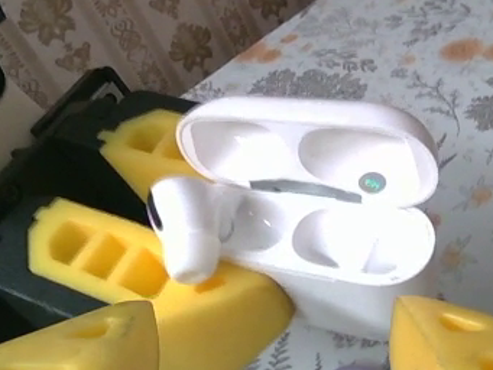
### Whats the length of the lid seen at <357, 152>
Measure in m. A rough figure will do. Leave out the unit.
0.05

